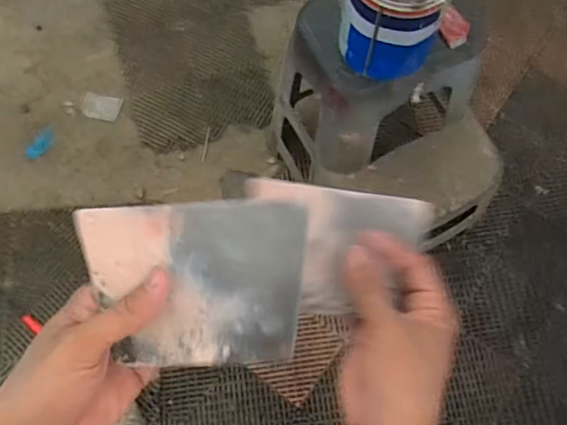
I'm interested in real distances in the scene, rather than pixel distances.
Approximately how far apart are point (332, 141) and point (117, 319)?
34.17 inches

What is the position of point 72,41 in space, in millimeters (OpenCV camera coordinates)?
(-664, -540, 1732)

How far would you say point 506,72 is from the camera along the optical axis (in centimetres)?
162.9

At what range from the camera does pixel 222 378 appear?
1.411m

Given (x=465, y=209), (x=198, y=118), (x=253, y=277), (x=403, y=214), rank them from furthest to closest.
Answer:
1. (x=198, y=118)
2. (x=465, y=209)
3. (x=403, y=214)
4. (x=253, y=277)

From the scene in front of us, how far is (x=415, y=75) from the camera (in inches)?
40.00

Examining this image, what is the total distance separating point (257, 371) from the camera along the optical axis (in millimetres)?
1424

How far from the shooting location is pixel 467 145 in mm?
1232

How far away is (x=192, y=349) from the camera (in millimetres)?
351

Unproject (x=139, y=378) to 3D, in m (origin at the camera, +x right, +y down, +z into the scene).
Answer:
(-0.098, 0.112, 0.384)

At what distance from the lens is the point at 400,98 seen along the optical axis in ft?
3.446

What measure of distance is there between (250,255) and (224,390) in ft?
3.752

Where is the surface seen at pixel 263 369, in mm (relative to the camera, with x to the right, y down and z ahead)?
(-52, 394, 1426)

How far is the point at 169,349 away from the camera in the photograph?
35.2 cm

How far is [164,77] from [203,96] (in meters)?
0.175

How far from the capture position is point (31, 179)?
160.4 centimetres

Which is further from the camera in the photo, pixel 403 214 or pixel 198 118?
pixel 198 118

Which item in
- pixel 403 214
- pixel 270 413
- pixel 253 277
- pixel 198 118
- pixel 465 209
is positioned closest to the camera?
pixel 253 277

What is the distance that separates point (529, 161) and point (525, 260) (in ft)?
0.935

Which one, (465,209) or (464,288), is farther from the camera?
(464,288)

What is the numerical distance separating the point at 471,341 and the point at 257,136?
0.783 meters

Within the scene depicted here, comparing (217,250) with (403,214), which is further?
(403,214)

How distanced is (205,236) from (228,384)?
114.4cm
